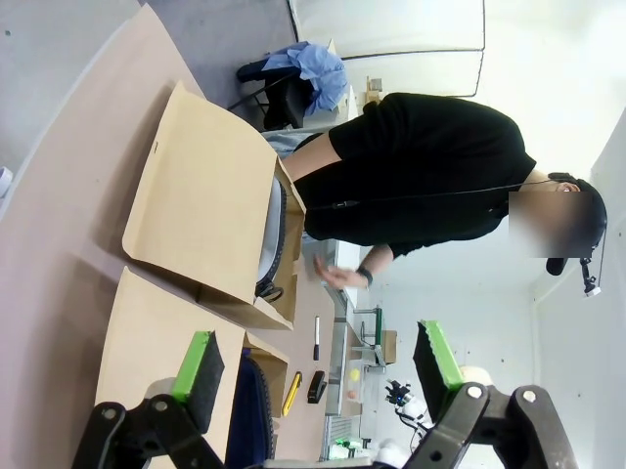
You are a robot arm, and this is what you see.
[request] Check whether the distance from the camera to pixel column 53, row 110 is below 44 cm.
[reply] yes
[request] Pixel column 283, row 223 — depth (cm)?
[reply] ~53.9 cm
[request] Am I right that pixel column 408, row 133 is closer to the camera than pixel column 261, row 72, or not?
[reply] yes
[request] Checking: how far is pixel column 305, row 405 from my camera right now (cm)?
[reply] ~92.2 cm
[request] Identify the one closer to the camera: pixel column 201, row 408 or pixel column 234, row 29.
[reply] pixel column 201, row 408
